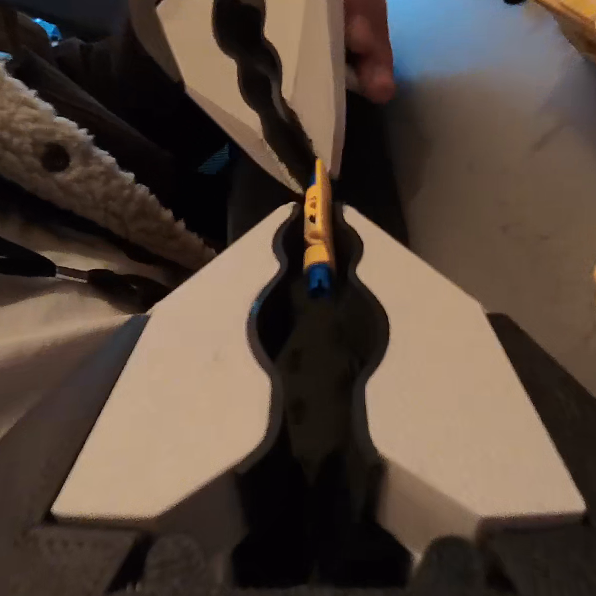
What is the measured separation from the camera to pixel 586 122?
164 mm

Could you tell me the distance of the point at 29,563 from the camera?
0.063m

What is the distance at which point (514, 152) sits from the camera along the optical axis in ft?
0.606

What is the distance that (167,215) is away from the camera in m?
0.312

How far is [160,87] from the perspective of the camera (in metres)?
0.367

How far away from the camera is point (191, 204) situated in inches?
14.87
